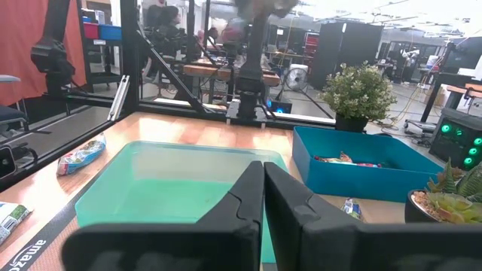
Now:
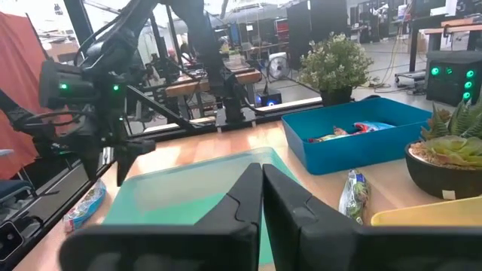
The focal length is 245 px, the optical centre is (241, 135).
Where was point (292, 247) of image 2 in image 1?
on the gripper
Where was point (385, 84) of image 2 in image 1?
[394, 126]
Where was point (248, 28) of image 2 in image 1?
[278, 31]
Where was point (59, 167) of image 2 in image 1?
[58, 109]
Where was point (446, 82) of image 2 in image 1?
[452, 142]
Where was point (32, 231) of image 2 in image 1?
[25, 163]
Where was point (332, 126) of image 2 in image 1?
[339, 151]
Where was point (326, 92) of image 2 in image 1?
[342, 116]
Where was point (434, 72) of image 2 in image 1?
[444, 129]
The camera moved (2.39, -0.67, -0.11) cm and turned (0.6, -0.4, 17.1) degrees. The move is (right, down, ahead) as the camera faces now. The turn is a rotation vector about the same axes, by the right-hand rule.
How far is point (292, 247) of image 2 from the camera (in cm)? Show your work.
Same point in image 1: it moves with the camera, so can't triangulate
Depth ≈ 6.8 cm
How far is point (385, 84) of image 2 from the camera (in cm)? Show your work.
Same point in image 1: (394, 126)
Lens distortion: small
Without the rotation = (394, 126) rotated by (-0.6, 0.4, -17.1) degrees = (387, 84)
Disparity in x = 387 - 385 = 2 px, too small to triangulate
Depth ≈ 360.8 cm
